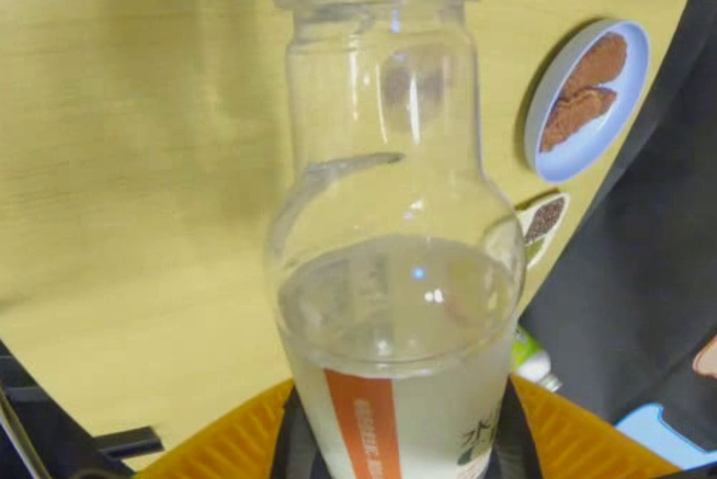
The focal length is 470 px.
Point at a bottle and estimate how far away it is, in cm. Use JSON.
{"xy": [395, 242], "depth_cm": 8.7}
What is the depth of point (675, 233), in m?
0.733
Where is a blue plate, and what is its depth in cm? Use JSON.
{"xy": [572, 157], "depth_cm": 50.3}
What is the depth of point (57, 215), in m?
0.222
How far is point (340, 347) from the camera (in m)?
0.089
